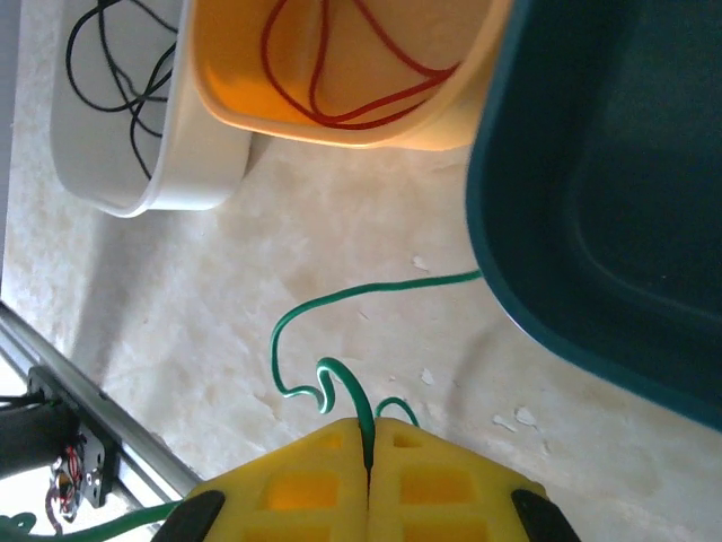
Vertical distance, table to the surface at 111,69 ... 0.036 metres.
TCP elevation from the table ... 0.114 metres.
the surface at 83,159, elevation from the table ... 0.050 metres.
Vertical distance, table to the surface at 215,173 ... 0.026 metres.
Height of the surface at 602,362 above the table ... 0.063 metres.
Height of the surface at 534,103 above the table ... 0.044 metres.
